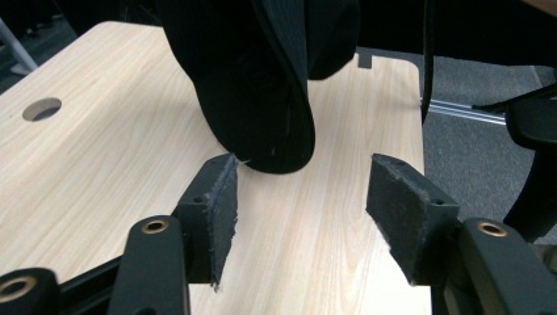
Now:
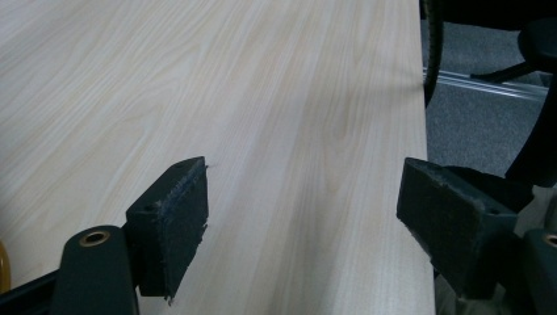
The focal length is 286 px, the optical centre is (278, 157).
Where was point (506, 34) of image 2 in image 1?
[504, 66]
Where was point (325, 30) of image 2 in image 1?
[340, 110]
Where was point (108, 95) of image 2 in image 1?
[166, 176]
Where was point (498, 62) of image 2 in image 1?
[498, 92]
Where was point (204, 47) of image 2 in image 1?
hidden
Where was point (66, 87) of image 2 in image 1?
[131, 168]
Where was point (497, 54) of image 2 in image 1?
[497, 84]
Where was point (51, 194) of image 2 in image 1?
hidden
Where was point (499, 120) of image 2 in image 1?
[501, 150]
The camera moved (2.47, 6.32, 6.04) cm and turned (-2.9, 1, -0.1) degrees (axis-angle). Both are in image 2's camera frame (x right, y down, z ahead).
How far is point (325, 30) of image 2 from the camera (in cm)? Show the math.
Match in image 1: (340, 110)
Lens distortion: small
Without the rotation = (340, 110) rotated by (2.9, -1, 0.1) degrees = (335, 95)
Disparity in y = 95 − 30 = 65 px
Pixels from centre = 95 − 157 = -62 px
Depth = (focal length × move down − pixels from centre × move ahead) ÷ disparity = (286 × 6.32 − (-62) × 6.04) ÷ 65 = (1807.52 − (-374.48)) ÷ 65 = 2182 ÷ 65 = 33.6 cm
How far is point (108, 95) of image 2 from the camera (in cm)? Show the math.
Match in image 1: (166, 176)
Lens distortion: small
Without the rotation = (166, 176) rotated by (2.9, -1, 0.1) degrees = (160, 161)
Disparity in y = 161 − 95 = 66 px
Pixels from centre = 161 − 157 = 4 px
Depth = (focal length × move down − pixels from centre × move ahead) ÷ disparity = (286 × 6.32 − 4 × 6.04) ÷ 66 = (1807.52 − 24.16) ÷ 66 = 1783.36 ÷ 66 = 27.0 cm
